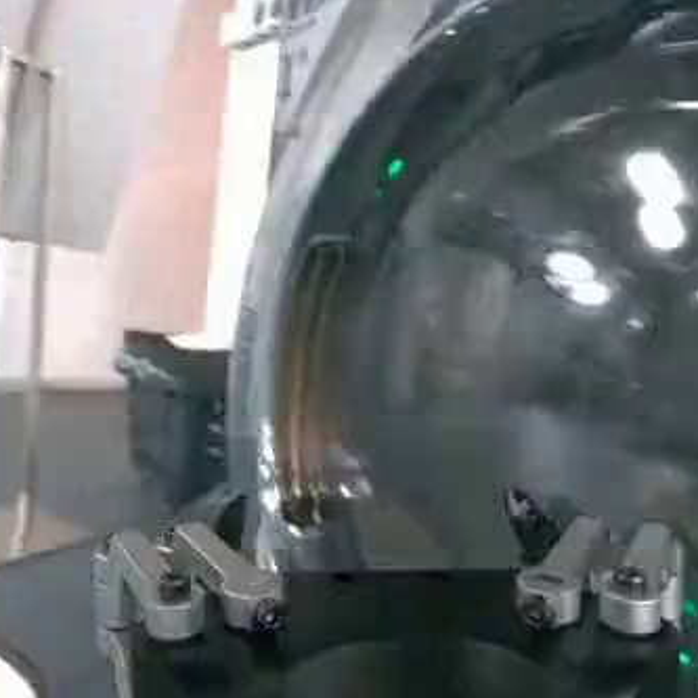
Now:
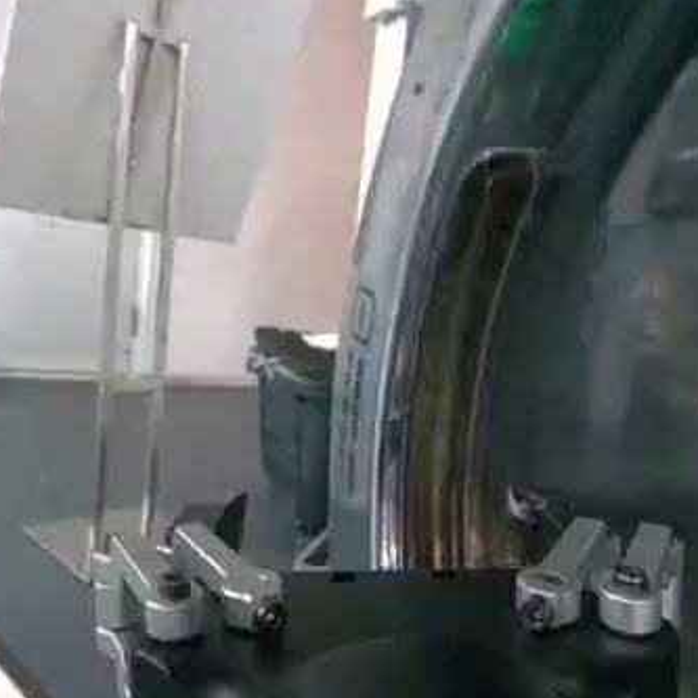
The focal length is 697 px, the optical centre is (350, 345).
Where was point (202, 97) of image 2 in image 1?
[72, 119]
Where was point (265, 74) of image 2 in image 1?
[131, 98]
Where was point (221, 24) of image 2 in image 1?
[89, 52]
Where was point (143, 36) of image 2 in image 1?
[15, 60]
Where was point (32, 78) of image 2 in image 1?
out of view
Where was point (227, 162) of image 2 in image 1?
[96, 179]
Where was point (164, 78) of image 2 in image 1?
[36, 100]
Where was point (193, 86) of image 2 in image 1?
[64, 109]
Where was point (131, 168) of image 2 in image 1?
[3, 184]
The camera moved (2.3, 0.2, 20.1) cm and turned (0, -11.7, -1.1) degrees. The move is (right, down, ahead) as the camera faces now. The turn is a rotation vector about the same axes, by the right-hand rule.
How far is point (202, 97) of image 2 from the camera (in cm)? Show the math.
In image 1: (72, 119)
Lens distortion: small
Corrected for the turn = (72, 119) rotated by (0, 11.7, 1.1) degrees = (231, 128)
Disparity in y = 128 − 97 = 31 px
Pixels from centre = 128 − 345 = -217 px
Depth = (focal length × move down − pixels from centre × move ahead) / disparity = (697 × 0.2 − (-217) × 20.1) / 31 = (139.4 − (-4361.7)) / 31 = 4501.1 / 31 = 145.2 cm
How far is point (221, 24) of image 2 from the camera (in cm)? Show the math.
In image 1: (89, 52)
Lens distortion: small
Corrected for the turn = (89, 52) rotated by (0, 11.7, 1.1) degrees = (247, 64)
Disparity in y = 64 − 24 = 40 px
Pixels from centre = 64 − 345 = -281 px
Depth = (focal length × move down − pixels from centre × move ahead) / disparity = (697 × 0.2 − (-281) × 20.1) / 40 = (139.4 − (-5648.1)) / 40 = 5787.5 / 40 = 144.7 cm
